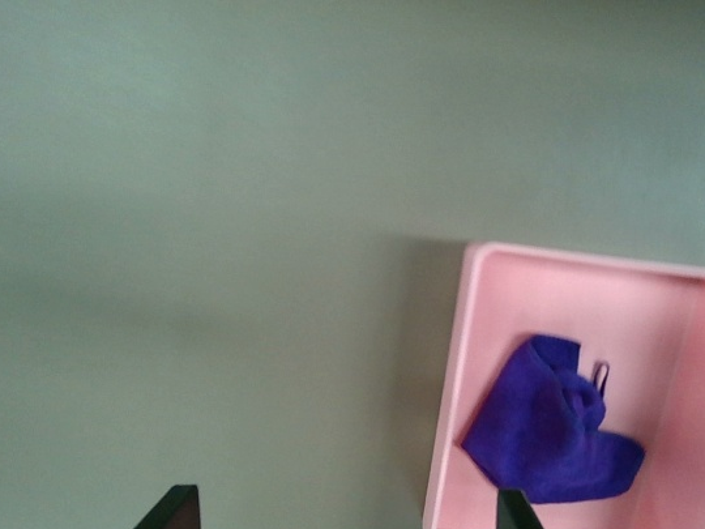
Along the camera's viewing axis, the cloth @ (535, 440) is 472 millimeters out.
The pink bin @ (689, 338) lies at a distance from the cloth @ (535, 440) of about 174 millimeters.
The cloth @ (535, 440) is roughly 132 millimeters across.
